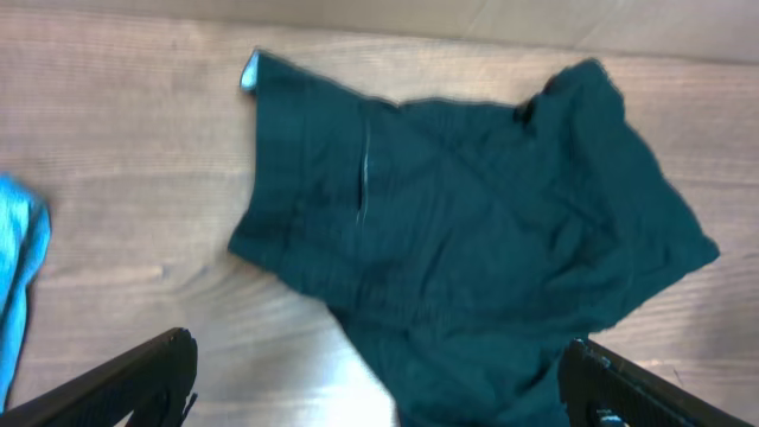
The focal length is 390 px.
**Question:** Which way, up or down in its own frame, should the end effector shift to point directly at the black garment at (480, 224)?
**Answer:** Down.

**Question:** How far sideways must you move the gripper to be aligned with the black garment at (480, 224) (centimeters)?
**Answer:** 10.0 cm right.

